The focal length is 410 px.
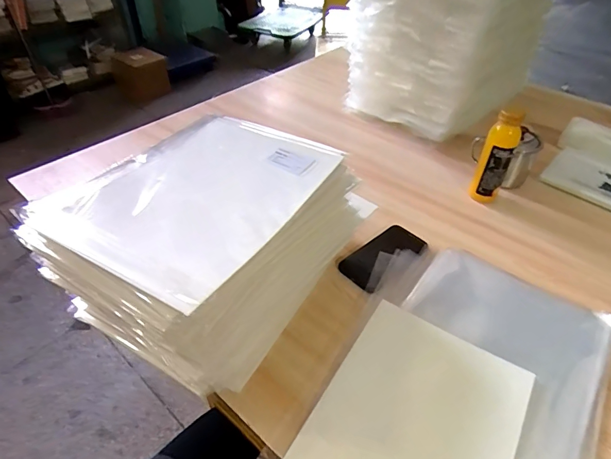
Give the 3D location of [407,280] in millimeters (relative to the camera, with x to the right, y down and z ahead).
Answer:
(154, 77, 616)

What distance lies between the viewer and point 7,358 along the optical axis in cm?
132.0

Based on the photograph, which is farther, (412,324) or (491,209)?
(491,209)

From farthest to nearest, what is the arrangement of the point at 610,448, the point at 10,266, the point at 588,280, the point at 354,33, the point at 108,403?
the point at 10,266, the point at 108,403, the point at 354,33, the point at 588,280, the point at 610,448

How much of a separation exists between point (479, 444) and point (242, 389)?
0.275 m

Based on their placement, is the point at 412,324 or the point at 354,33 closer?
the point at 412,324

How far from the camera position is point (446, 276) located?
0.619 m

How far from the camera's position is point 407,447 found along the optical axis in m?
0.452

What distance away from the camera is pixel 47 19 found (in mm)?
1856

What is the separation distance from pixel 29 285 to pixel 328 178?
151.2cm

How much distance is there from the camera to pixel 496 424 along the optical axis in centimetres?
45.9

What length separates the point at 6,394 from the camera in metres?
1.244

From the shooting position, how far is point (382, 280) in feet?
1.999

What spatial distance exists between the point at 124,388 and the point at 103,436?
14.0 cm

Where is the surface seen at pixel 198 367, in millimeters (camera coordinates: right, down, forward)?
(-107, 139, 410)

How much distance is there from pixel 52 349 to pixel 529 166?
1.465m

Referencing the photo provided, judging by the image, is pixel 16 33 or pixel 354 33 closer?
pixel 354 33

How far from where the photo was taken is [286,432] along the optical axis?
0.468 m

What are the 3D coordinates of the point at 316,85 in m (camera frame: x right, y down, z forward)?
(0.028, -0.358, 1.015)

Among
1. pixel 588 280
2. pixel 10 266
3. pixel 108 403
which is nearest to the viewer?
pixel 588 280

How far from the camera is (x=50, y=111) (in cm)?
215.0

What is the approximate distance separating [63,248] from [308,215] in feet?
0.832

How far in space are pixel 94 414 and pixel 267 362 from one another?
3.227ft
